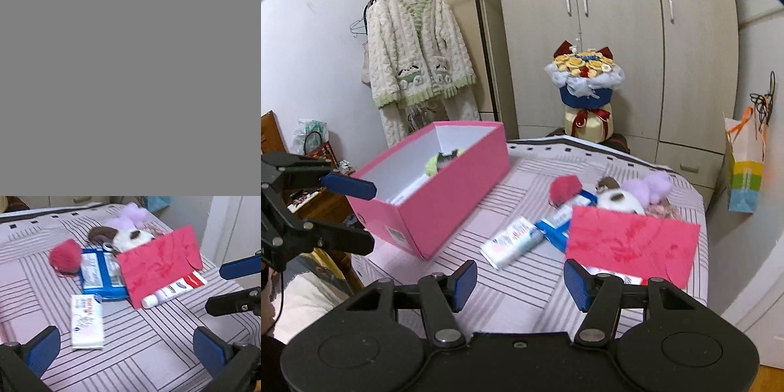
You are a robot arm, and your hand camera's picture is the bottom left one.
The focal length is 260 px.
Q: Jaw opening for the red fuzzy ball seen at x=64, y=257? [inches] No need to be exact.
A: 2 inches.
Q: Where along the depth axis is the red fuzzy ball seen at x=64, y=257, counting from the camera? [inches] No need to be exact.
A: 17 inches.
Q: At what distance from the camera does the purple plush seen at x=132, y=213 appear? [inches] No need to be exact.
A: 20 inches.
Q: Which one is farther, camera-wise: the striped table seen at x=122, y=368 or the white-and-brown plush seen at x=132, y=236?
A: The white-and-brown plush.
